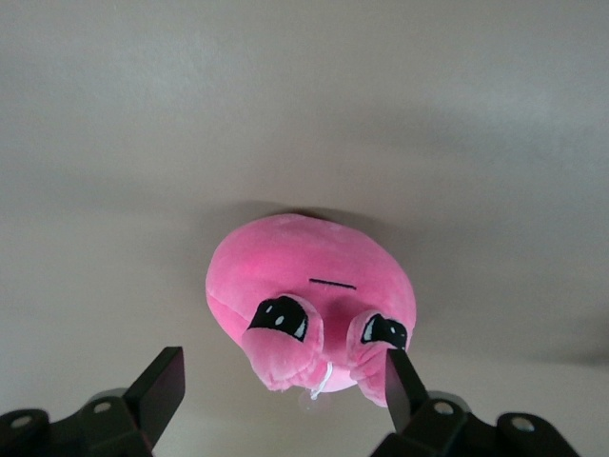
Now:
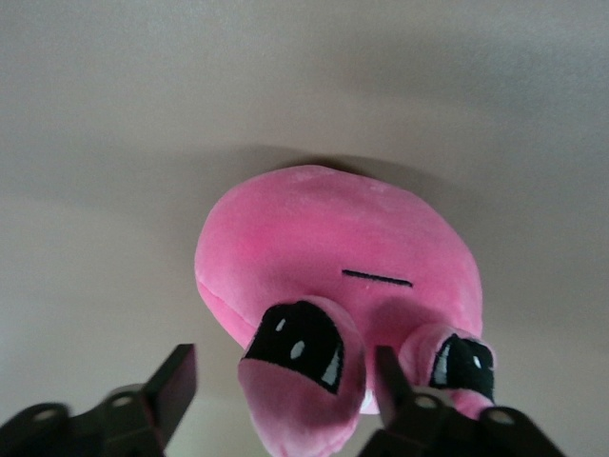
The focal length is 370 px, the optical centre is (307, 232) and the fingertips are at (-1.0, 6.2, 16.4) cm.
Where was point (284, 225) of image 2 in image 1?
[271, 251]
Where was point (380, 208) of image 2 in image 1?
[335, 240]
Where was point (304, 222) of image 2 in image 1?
[284, 249]
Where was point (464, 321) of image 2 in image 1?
[394, 314]
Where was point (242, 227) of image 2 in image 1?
[242, 254]
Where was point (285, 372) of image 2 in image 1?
[272, 331]
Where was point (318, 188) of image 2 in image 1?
[293, 228]
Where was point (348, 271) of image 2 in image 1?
[313, 279]
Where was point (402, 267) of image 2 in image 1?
[349, 276]
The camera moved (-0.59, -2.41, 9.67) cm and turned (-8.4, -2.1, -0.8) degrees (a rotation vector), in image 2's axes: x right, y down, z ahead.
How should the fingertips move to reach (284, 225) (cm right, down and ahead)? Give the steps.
In image 1: (271, 251)
Lens distortion: small
Without the rotation = (271, 251) rotated by (8.4, 2.1, 0.8) degrees = (285, 196)
Disparity in y = 196 - 225 = -29 px
Pixels from centre = 196 - 232 = -36 px
Depth = (focal length · move down - pixels from centre · move ahead) / disparity = (370 · (-2.41) - (-36) · 9.67) / (-29) = (-891.7 - (-348.12)) / (-29) = -543.58 / (-29) = 18.7 cm
Right of the camera = (x - centre x) · depth / focal length = (284 - 307) · 18.7 / 370 = -1.2 cm
Down from the camera = (y - centre y) · depth / focal length = (225 - 232) · 18.7 / 370 = -0.4 cm
Offset = (right, down, depth) - fingertips = (-1.2, -0.4, 18.7) - (-1.0, 6.2, 16.4) = (-0.2, -6.6, 2.3) cm
Between the fingers? no
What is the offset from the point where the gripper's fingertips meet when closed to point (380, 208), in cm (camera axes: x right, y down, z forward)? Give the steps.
In image 1: (335, 240)
Lens distortion: small
Without the rotation = (335, 240) rotated by (8.4, 2.1, 0.8) degrees = (349, 186)
Disparity in x = 349 - 380 = -31 px
Pixels from centre = 349 - 307 = 42 px
Depth = (focal length · move right - pixels from centre · move ahead) / disparity = (370 · (-0.59) - 42 · 9.67) / (-31) = (-218.3 - 406.14) / (-31) = -624.44 / (-31) = 20.1 cm
Right of the camera = (x - centre x) · depth / focal length = (380 - 307) · 20.1 / 370 = 4.0 cm
Down from the camera = (y - centre y) · depth / focal length = (208 - 232) · 20.1 / 370 = -1.3 cm
Offset = (right, down, depth) - fingertips = (4.0, -1.3, 20.1) - (-1.0, 6.2, 16.4) = (5.0, -7.5, 3.7) cm
Between the fingers? no
